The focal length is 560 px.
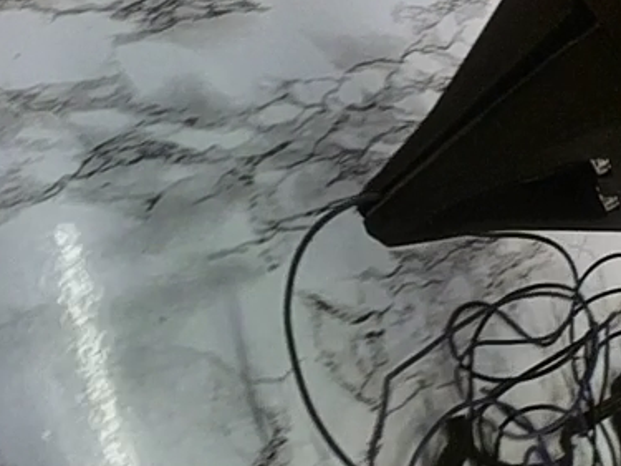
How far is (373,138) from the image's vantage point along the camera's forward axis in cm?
22.6

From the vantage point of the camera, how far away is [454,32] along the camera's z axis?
0.953ft

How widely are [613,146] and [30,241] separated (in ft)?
0.503

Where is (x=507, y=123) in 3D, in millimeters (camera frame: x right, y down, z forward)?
(43, -24, 115)

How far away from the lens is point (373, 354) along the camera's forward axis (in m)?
0.181

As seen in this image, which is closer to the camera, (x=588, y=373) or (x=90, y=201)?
(x=90, y=201)

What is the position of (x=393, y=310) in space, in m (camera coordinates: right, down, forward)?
(0.029, 0.027, 0.192)

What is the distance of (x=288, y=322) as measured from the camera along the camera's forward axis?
174 millimetres

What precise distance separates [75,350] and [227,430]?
0.159ft

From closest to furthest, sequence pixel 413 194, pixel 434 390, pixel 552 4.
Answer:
pixel 552 4, pixel 413 194, pixel 434 390

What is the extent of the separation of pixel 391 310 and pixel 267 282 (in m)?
0.046

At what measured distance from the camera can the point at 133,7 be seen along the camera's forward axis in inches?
8.10

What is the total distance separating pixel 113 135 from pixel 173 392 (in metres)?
0.087

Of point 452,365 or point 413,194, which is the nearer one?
point 413,194

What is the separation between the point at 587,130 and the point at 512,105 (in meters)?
0.019

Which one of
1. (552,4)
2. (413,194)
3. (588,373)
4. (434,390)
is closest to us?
(552,4)

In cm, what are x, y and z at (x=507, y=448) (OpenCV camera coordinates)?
(7.3, 7.8, 18.6)

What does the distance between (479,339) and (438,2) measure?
0.198 metres

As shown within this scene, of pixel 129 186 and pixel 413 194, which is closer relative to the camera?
pixel 413 194

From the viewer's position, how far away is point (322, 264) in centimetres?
18.9

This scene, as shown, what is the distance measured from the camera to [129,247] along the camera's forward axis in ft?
0.535

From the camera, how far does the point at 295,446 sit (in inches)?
6.19

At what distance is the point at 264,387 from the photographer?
0.530ft
